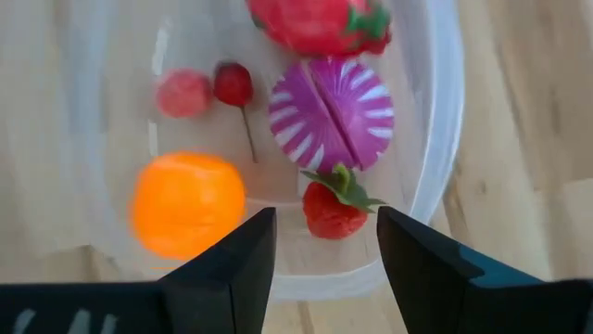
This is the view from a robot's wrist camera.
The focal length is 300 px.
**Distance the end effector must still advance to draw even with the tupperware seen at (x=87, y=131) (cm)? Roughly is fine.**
9

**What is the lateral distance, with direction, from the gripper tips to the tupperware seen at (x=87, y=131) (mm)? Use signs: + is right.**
-147

